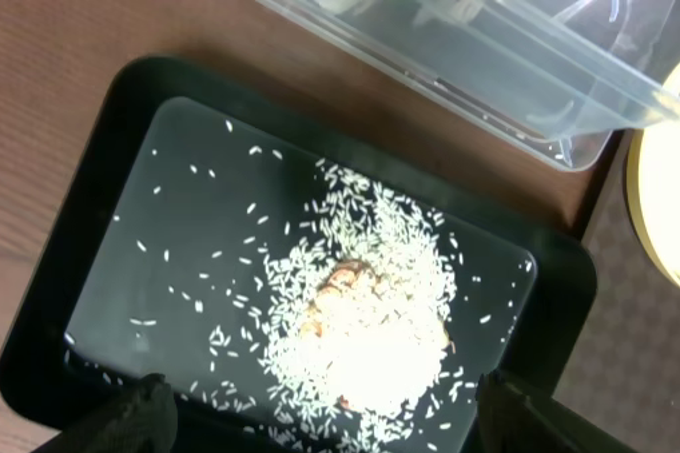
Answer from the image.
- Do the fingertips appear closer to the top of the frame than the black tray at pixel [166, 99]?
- No.
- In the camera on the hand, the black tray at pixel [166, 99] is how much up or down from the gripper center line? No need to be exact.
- Shift 4 cm up to line up.
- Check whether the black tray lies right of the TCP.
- no
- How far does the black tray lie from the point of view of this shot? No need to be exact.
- It's about 24 cm away.
